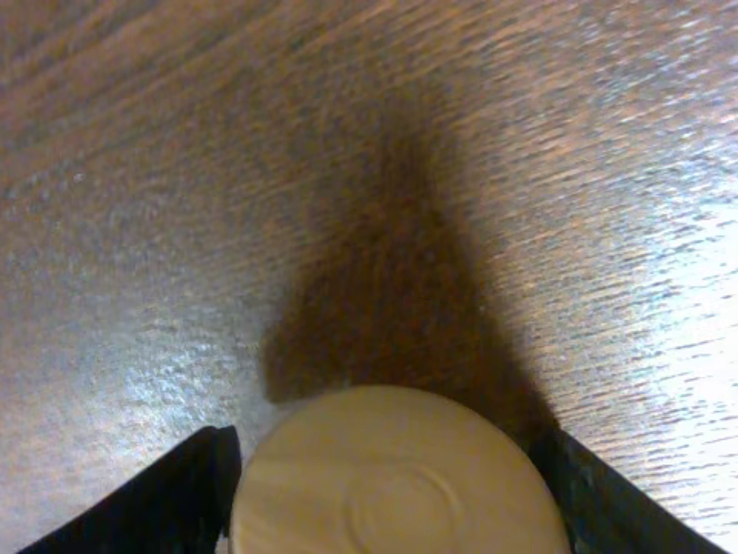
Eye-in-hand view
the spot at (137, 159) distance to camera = 3.5 inches
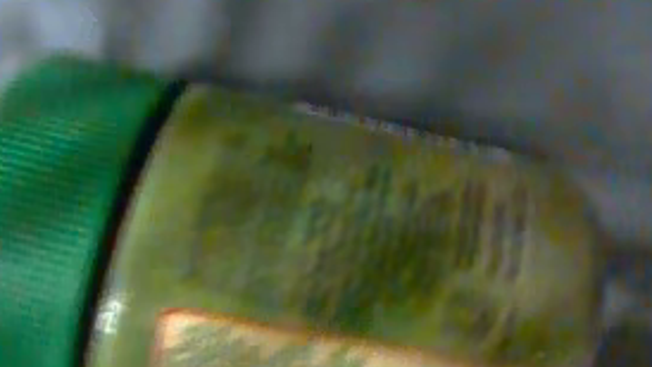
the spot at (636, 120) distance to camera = 5.6 inches
